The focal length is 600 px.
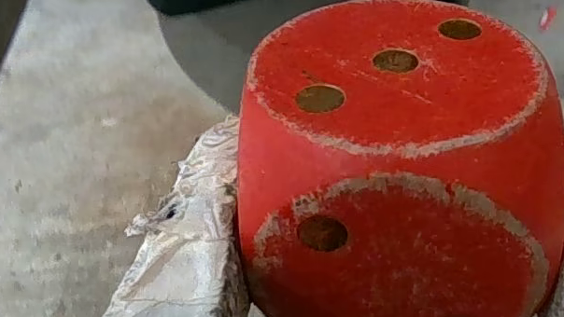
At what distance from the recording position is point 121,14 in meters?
1.244

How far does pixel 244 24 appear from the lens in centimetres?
116.6

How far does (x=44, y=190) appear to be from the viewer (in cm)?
98.5

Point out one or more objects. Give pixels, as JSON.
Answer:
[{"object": "worn red die", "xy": [400, 182]}]

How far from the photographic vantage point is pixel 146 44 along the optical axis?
1174 mm

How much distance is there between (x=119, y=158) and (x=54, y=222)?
142 mm

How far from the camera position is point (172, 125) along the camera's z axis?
1029 mm

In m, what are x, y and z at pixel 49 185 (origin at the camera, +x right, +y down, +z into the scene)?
(-0.369, 0.044, 0.989)

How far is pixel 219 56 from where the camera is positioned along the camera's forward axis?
3.670 feet

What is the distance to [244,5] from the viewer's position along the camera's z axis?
1.202 meters

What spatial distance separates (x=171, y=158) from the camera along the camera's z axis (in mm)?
984

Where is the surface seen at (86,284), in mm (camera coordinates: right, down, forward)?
(-274, 179, 864)
